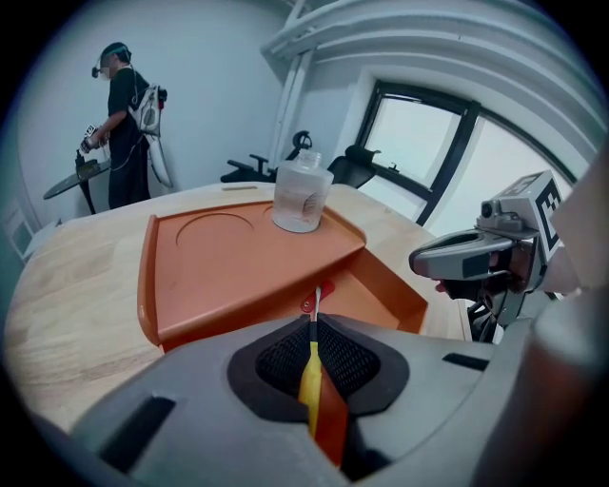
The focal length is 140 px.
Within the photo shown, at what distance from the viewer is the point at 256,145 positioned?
1593 mm

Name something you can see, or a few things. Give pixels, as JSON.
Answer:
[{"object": "screwdriver", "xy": [310, 375]}]

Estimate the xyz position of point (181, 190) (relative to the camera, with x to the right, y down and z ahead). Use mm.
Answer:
(-1498, -633, 1317)

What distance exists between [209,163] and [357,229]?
6.364ft

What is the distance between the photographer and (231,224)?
6.02 inches

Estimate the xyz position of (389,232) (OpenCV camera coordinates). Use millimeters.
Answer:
(271, -39, 442)

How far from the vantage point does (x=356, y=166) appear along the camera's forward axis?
101.0 centimetres

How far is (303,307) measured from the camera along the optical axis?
0.16 m

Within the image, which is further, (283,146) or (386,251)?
(283,146)

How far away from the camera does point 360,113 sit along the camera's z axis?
1031 mm

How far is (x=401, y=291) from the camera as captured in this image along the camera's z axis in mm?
169

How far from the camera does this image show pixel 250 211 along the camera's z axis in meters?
0.18

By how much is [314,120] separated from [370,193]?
0.98 meters

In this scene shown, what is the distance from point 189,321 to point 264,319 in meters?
0.08

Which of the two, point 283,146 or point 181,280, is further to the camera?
point 283,146

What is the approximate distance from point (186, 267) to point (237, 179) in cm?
138.2

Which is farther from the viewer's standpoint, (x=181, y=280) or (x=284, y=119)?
(x=284, y=119)

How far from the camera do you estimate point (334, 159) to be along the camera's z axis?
3.911ft
